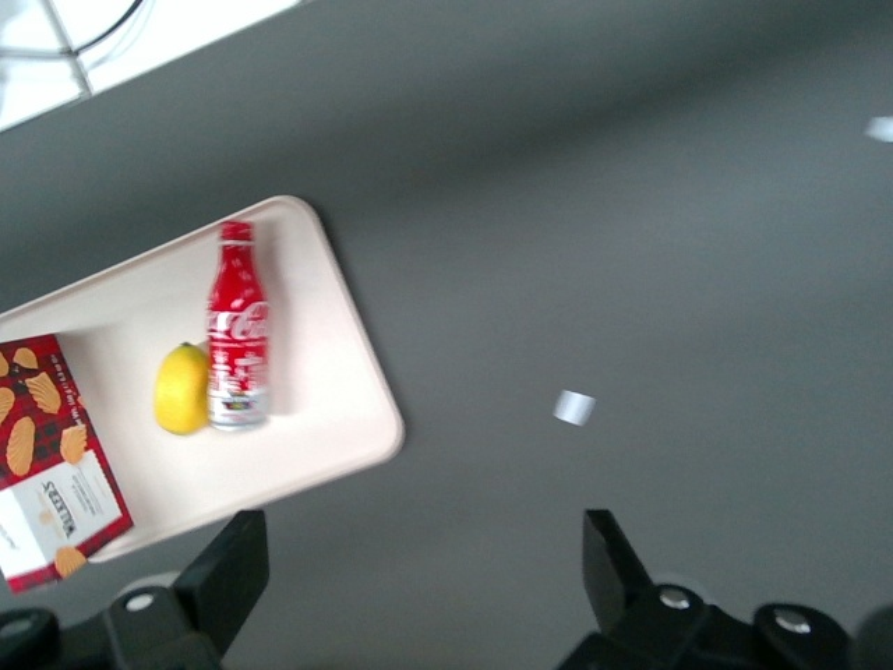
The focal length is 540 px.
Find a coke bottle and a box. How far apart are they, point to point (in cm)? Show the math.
Coke bottle: at (237, 303), depth ≈ 46.6 cm
Box: at (63, 508), depth ≈ 46.7 cm
Offset across the image ≈ 23.8 cm
Depth offset = 46.7 - 46.6 = 0.1 cm
Total distance = √(offset across the image² + depth offset²) = √(23.8² + 0.1²) = 23.8 cm
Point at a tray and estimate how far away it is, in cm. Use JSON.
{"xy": [119, 320], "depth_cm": 52.2}
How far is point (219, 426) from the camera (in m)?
0.48
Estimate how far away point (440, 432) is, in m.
0.52
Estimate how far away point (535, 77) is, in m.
0.48
